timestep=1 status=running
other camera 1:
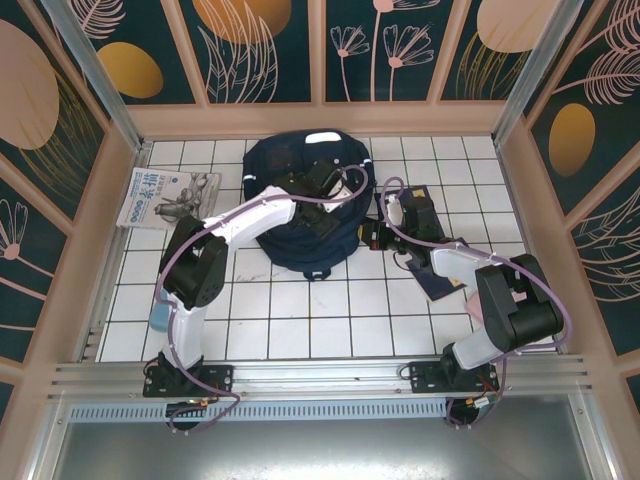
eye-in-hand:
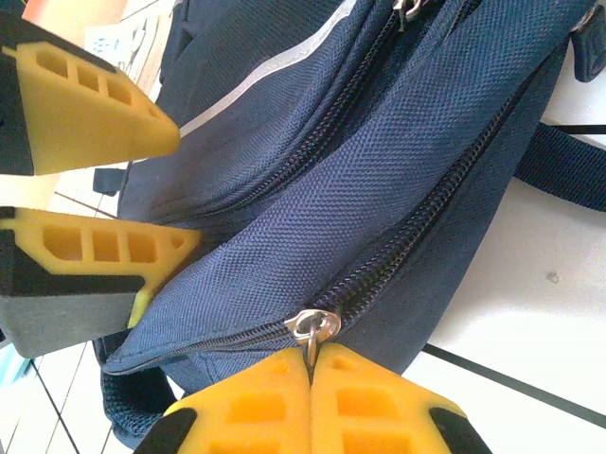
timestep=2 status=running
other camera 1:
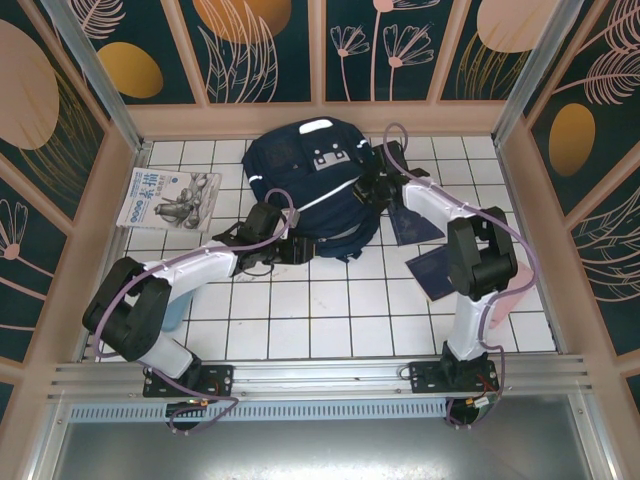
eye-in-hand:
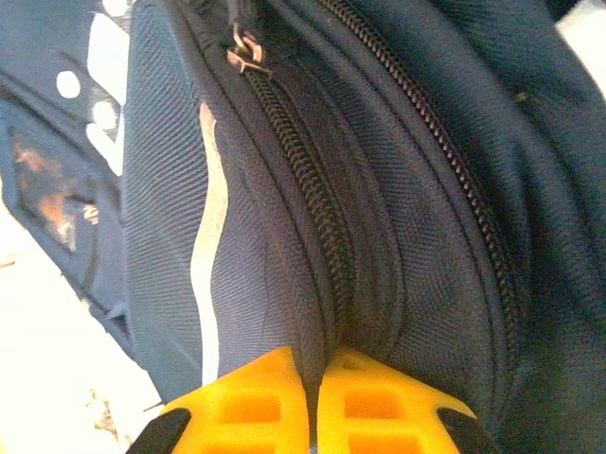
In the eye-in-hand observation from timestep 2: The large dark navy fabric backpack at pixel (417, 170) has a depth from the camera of 7.4 cm.
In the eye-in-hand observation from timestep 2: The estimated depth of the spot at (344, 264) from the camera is 7.7 cm.
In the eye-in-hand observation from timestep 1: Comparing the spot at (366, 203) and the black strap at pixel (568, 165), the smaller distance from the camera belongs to the spot at (366, 203).
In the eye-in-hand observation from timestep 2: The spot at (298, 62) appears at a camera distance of 8.0 cm.
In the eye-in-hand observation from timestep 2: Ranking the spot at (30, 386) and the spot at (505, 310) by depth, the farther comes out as the spot at (30, 386).
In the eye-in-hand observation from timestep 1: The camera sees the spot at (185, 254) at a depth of 13.2 cm.
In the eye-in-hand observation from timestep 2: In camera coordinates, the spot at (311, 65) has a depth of 8.1 cm.
